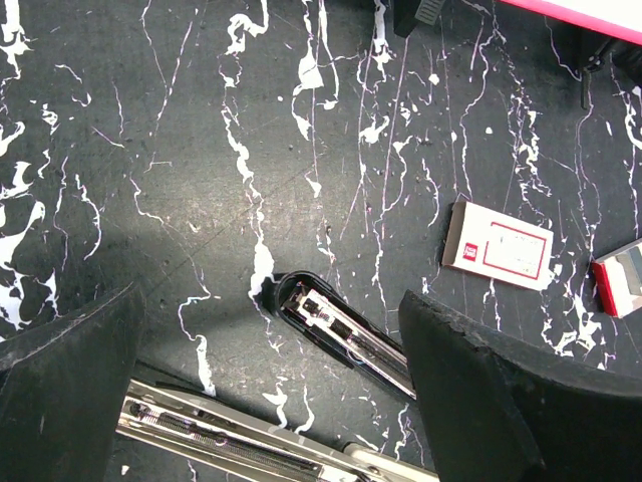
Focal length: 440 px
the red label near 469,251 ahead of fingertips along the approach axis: 77 mm
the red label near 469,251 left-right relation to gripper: Right
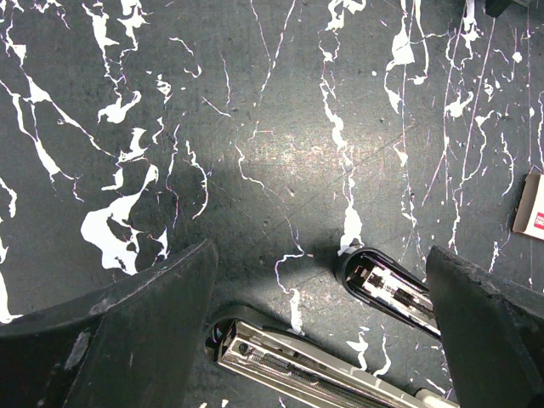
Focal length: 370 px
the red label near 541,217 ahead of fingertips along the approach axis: 61 mm
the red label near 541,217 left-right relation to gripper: Right
